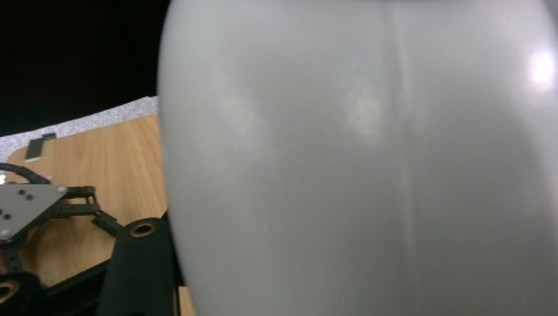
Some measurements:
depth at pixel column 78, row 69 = 103.6 cm
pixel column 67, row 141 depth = 46.8 cm
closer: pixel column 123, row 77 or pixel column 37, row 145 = pixel column 37, row 145
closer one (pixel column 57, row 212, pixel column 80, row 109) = pixel column 57, row 212
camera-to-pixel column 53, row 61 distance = 97.8 cm
